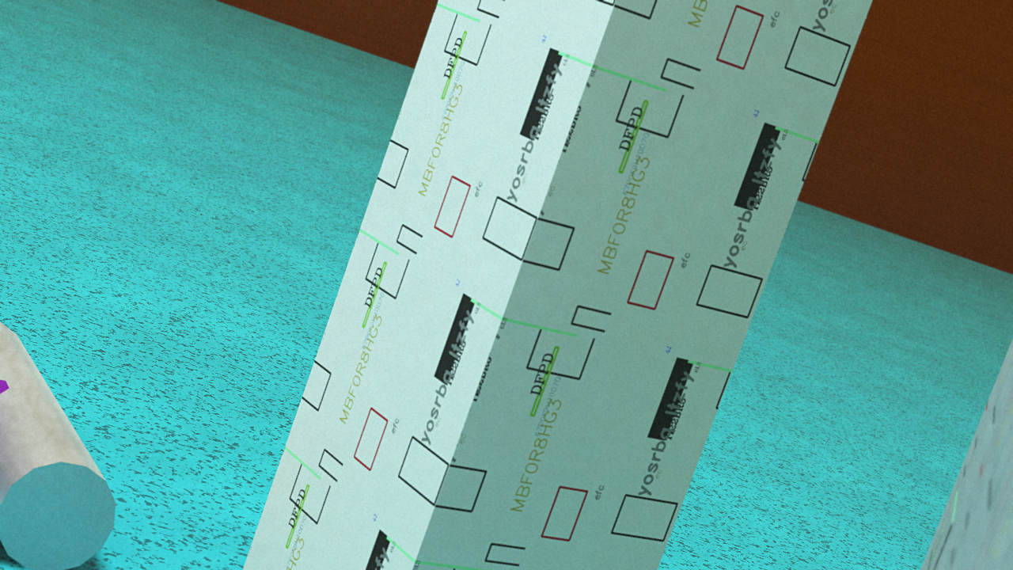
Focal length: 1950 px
Let me know the depth of pixel (x=130, y=476). In m, please. A rough figure will do. Format: JSON
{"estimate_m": 0.5}
Tell me if pixel (x=912, y=64) is beyond 6 meters from the camera. Format: JSON
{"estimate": false}
Tell me the distance from the camera to pixel (x=115, y=4). In m, please. A rough figure will do. Format: JSON
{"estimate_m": 2.1}
Which lies at a shorter distance from the camera: pixel (x=1000, y=397) or pixel (x=816, y=460)? Format: JSON
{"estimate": "pixel (x=1000, y=397)"}
Say the depth of pixel (x=925, y=225). In m, please. A rough figure will do. Format: JSON
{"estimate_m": 3.0}
